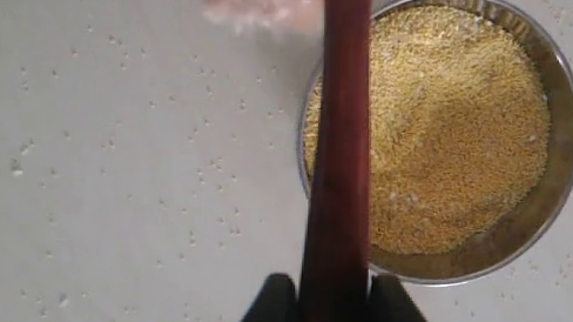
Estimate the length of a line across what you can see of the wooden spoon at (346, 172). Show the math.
True span ≈ 1.0 cm
Edge pixels: (313, 171), (367, 174)
Span in pixels = sqrt((367 - 313)^2 + (174 - 171)^2) = 54 px
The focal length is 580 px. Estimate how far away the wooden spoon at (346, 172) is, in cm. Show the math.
Distance = focal length * true span / span in pixels = 580 * 1.0 / 54 = 10.7 cm
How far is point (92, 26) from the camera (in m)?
0.299
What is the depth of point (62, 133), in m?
0.303
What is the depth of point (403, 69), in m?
0.282
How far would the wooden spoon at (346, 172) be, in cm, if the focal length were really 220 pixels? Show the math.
Distance = focal length * true span / span in pixels = 220 * 1.0 / 54 = 4.1 cm
